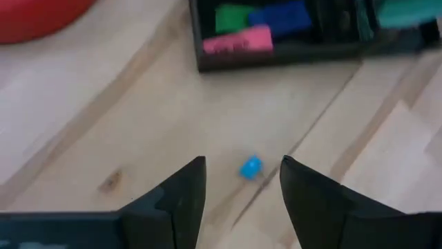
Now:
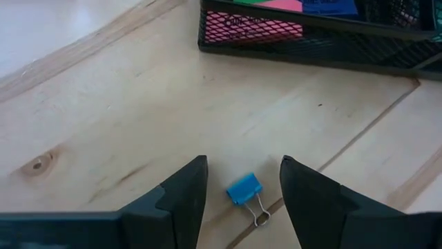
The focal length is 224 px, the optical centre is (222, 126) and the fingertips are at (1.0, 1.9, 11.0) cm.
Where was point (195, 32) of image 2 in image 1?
[191, 59]
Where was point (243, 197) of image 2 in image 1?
[251, 172]
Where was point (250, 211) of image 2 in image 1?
[257, 180]
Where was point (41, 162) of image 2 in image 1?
[112, 179]
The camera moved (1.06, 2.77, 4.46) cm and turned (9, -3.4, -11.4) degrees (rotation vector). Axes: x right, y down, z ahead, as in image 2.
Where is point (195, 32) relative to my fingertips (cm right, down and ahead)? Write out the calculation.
Match in image 1: (191, 59)
Lens distortion: small
Corrected for the turn = (191, 59) rotated by (-9, 3.4, 11.4) degrees = (215, 93)
Shift in y = 93 − 32 = 61 px
Pixels from centre = 93 − 126 = -33 px
Depth = (focal length × move down − pixels from centre × move ahead) / shift = (224 × 2.77 − (-33) × 4.46) / 61 = (620.48 − (-147.18)) / 61 = 767.66 / 61 = 12.6 cm
Right of the camera = (x − centre x) × depth / focal length = (195 − 222) × 12.6 / 224 = -1.5 cm
Down from the camera = (y − centre y) × depth / focal length = (32 − 126) × 12.6 / 224 = -5.3 cm
From the fingertips = (right, down, depth) − fingertips = (-1.5, -5.3, 12.6) − (1.0, 1.9, 11.0) = (-2.5, -7.2, 1.6) cm
Would closing now pinch that exact spot? no
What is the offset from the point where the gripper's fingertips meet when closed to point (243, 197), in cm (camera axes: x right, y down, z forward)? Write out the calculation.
Match in image 1: (251, 172)
Lens distortion: small
Corrected for the turn = (251, 172) rotated by (-9, 3.4, 11.4) degrees = (252, 217)
Shift in y = 217 − 197 = 20 px
Pixels from centre = 217 − 126 = 91 px
Depth = (focal length × move down − pixels from centre × move ahead) / shift = (224 × 2.77 − 91 × 4.46) / 20 = (620.48 − 405.86) / 20 = 214.62 / 20 = 10.7 cm
Right of the camera = (x − centre x) × depth / focal length = (243 − 222) × 10.7 / 224 = 1.0 cm
Down from the camera = (y − centre y) × depth / focal length = (197 − 126) × 10.7 / 224 = 3.4 cm
From the fingertips = (right, down, depth) − fingertips = (1.0, 3.4, 10.7) − (1.0, 1.9, 11.0) = (0.0, 1.5, -0.3) cm
Would closing now pinch that exact spot? maybe
